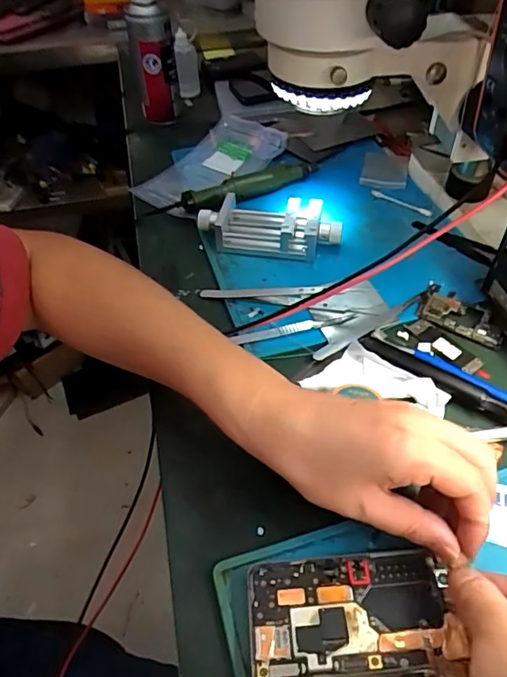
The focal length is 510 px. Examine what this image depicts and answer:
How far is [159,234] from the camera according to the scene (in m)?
0.53

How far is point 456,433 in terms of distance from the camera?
0.890ft

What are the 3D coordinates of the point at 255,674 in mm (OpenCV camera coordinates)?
(1, 172, 257)

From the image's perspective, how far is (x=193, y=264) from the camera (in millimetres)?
496

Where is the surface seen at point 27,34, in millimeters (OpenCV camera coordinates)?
(-356, -482, 819)

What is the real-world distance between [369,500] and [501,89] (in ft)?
0.91

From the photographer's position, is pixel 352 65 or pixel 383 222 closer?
pixel 352 65

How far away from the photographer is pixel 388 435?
25.5 cm

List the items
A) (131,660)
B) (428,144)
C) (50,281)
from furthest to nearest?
(428,144) > (131,660) > (50,281)

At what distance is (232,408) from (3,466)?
1095 millimetres

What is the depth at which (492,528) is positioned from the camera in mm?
312

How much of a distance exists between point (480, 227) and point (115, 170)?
0.76m

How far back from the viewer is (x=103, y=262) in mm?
364

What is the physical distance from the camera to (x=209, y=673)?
0.27 m

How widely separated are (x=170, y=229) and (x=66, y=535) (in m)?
0.85

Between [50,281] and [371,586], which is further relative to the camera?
[50,281]

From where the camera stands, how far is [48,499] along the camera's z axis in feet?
3.78

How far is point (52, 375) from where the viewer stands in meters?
1.31

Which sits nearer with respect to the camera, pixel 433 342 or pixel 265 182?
pixel 433 342

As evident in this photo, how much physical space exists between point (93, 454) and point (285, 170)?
0.90 m

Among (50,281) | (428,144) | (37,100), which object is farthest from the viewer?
(37,100)

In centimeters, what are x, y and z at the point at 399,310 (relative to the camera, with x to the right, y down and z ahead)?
(12.6, -2.4, 43.0)

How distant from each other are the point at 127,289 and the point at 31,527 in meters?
0.97
